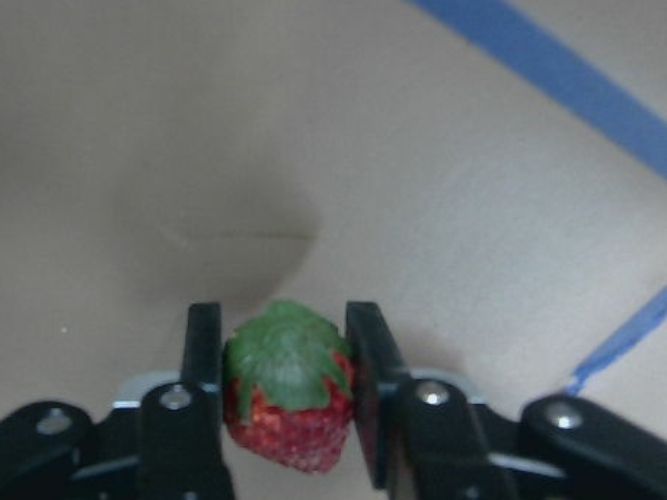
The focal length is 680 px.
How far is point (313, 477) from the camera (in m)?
0.194
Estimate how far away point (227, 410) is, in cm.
13.7
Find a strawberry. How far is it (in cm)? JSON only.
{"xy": [287, 357], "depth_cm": 13.4}
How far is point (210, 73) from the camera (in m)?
0.127
